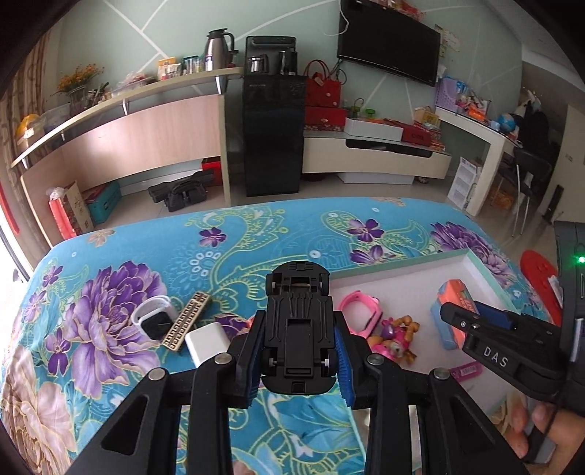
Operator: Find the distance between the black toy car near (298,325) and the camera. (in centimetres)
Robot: I'd estimate 10.4 centimetres.
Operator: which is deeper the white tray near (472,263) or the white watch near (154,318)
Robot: It would be the white tray.
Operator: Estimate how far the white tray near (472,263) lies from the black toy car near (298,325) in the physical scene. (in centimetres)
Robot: My estimate is 36.0 centimetres.
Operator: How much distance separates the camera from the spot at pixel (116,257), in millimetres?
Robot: Around 288 millimetres.
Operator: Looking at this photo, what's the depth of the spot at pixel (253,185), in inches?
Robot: Close to 48.7 inches.
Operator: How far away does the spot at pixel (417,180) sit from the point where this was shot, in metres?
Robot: 1.696 metres or so.
